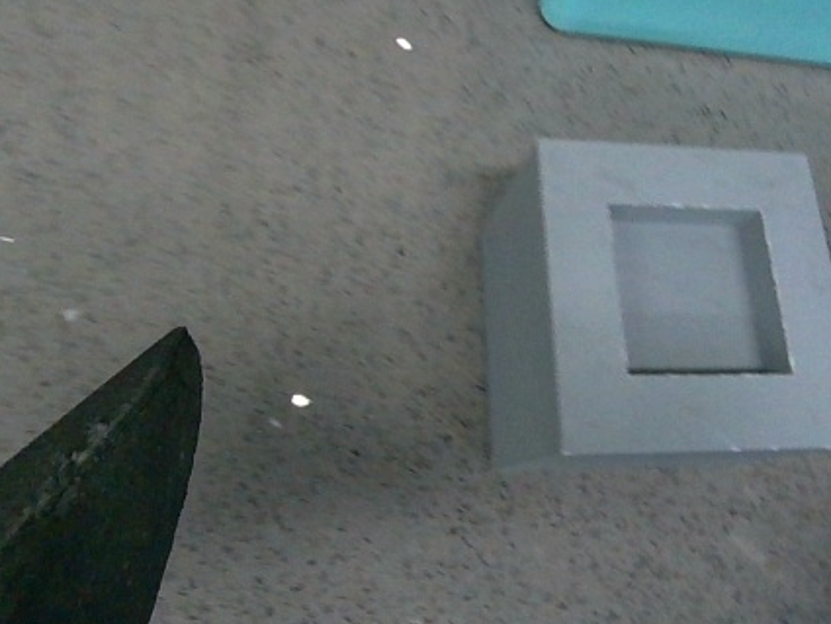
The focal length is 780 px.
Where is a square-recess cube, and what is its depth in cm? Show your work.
Pixel: (663, 298)
Opposite edges: (667, 147), (681, 458)
Apparent size = sqrt((681 - 667)^2 + (458 - 147)^2) = 311 px
Actual size ≈ 9.1 cm
Distance = focal length * actual size / apparent size = 780 * 9.1 / 311 = 22.8 cm
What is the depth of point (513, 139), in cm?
32.3
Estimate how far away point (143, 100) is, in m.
0.300
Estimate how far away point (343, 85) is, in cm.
31.8
